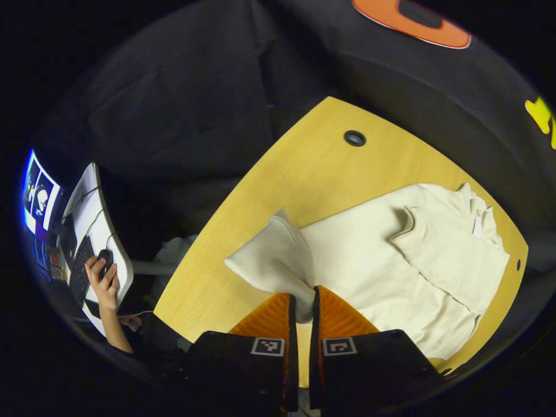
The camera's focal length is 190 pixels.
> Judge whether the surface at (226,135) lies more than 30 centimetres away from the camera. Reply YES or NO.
YES
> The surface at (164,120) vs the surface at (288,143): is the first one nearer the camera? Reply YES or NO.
NO
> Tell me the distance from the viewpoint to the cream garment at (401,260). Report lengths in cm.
25.2 centimetres
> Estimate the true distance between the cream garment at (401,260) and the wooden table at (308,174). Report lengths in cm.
25.2 centimetres
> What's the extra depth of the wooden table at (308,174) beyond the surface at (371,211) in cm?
4.9 centimetres
